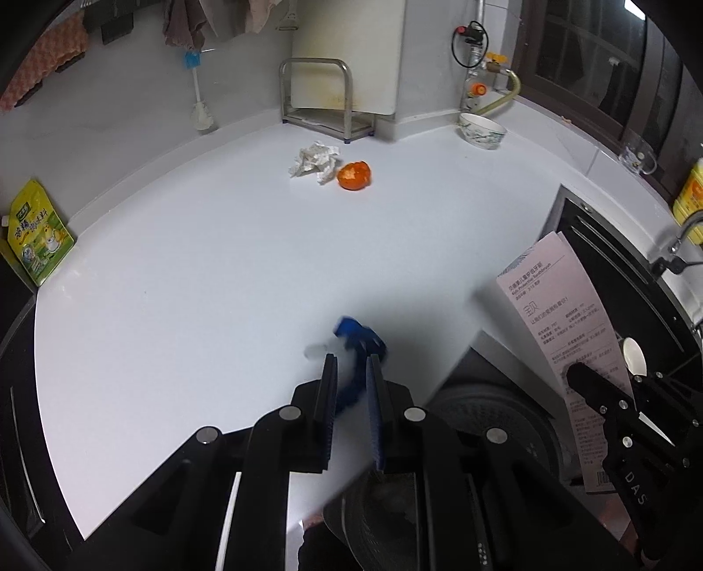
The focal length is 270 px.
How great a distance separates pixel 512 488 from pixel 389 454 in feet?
0.116

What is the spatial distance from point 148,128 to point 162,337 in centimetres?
41.9

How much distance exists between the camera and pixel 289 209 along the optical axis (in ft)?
1.070

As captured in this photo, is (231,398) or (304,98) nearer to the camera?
(231,398)

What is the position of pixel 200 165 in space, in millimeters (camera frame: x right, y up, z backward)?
(-289, 247, -412)

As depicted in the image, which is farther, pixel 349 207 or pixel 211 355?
pixel 349 207

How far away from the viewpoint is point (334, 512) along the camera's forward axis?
14.5 centimetres

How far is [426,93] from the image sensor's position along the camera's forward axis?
44.9cm

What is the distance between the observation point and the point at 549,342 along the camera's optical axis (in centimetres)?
14.0

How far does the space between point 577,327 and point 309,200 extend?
0.326 meters

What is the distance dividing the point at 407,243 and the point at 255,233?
6.93 inches

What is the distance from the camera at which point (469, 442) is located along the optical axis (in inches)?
2.67

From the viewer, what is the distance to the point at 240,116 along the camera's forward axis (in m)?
0.454

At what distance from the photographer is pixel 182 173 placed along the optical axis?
15.77 inches

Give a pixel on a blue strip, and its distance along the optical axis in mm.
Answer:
(358, 340), 202 mm

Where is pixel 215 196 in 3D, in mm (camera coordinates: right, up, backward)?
(-204, 147, -346)

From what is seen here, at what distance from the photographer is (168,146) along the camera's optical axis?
378mm

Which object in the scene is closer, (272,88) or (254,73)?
(254,73)
